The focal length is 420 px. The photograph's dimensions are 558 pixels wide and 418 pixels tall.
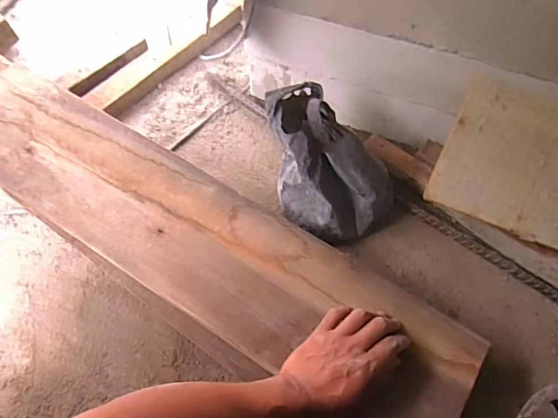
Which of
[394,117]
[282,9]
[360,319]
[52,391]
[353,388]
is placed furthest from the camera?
[394,117]

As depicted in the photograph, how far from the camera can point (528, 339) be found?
1.995 ft

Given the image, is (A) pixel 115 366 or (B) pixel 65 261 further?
(B) pixel 65 261

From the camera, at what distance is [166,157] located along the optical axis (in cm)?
64.7

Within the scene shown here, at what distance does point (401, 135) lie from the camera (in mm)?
766

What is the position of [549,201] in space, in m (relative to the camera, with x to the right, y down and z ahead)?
(0.377, -0.010, 0.598)

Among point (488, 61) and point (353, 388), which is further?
point (488, 61)

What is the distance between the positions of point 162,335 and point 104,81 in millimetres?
487

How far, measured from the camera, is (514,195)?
0.60 metres

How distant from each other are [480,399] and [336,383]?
0.805 ft

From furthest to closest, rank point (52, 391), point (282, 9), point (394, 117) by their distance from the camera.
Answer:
point (394, 117) > point (282, 9) > point (52, 391)

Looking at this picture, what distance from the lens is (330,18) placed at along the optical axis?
2.050ft

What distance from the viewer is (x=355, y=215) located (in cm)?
66.3

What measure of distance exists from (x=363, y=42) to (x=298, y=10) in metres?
0.11

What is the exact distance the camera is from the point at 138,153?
2.137ft

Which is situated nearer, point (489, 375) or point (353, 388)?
point (353, 388)

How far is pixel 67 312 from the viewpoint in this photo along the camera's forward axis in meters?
0.62

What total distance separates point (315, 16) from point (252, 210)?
0.973ft

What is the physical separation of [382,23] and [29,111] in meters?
0.56

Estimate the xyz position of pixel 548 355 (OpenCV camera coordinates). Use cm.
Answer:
(38.1, 20.8, 59.4)

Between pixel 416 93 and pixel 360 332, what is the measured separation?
38.6 centimetres

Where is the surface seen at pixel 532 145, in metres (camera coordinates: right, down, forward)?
(0.351, -0.087, 0.598)

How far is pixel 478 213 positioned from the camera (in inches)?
24.09
